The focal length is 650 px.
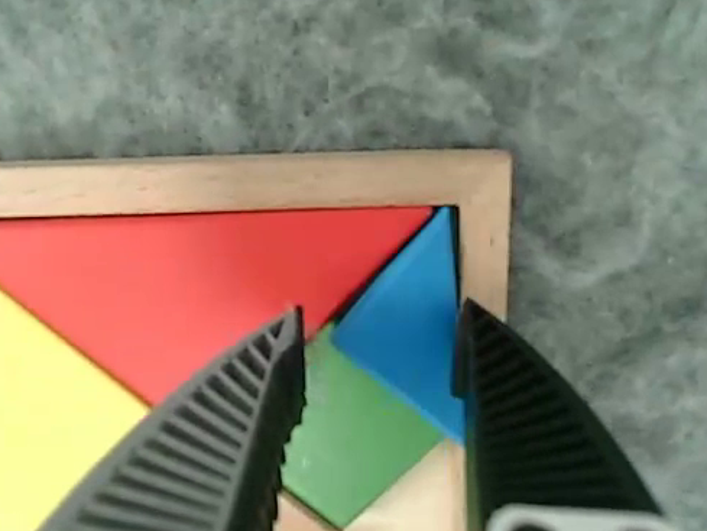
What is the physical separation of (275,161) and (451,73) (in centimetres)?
3.8

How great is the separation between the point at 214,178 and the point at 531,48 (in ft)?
0.215

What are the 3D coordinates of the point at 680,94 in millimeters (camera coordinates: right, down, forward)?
(64, -33, 126)

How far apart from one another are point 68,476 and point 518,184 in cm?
11.3

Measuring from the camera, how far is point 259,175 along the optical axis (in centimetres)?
12.4

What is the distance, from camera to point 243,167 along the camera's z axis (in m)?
0.123

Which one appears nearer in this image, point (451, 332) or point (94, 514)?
point (94, 514)

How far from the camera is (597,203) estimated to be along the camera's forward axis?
0.133 m

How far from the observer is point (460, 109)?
0.127 meters

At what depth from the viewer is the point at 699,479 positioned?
0.489 feet

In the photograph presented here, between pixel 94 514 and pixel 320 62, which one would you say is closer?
pixel 94 514

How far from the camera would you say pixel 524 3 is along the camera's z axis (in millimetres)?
122

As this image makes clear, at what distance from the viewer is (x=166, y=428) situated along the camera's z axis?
95 millimetres

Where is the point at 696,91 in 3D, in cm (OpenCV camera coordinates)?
(6.7, -3.4, 12.6)

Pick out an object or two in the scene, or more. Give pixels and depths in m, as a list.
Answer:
- red triangle [188,282]: 0.129 m
- yellow triangle [20,400]: 0.137 m
- blue triangle [411,319]: 0.129 m
- square wooden tray [232,175]: 0.124 m

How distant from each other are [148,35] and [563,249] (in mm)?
93

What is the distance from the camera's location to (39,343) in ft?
0.439
